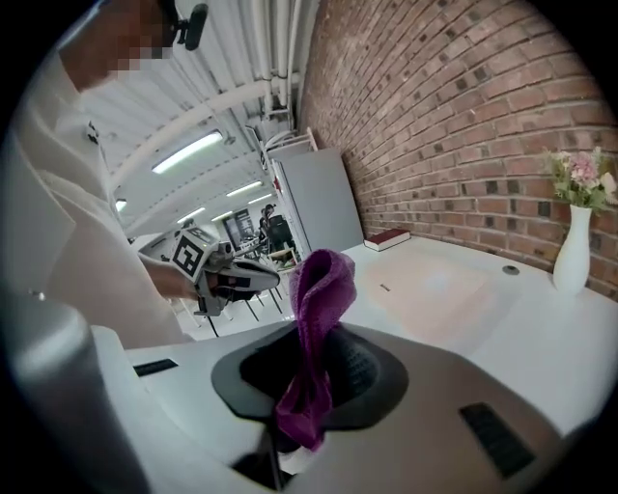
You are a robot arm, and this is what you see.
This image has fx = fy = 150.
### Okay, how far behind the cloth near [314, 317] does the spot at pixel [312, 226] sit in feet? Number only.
3.7

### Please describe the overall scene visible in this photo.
A gripper holds a piece of purple fabric above a white table set beside a brick wall. A dark red book and a white vase of flowers rest on the table. To the left, a person in light clothing is holding a device bearing a black-and-white square marker, with an office-like room in the background.

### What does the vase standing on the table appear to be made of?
Glazed ceramic or porcelain

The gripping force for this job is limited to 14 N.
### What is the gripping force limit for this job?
The gripping force limit for this job is 14 N.

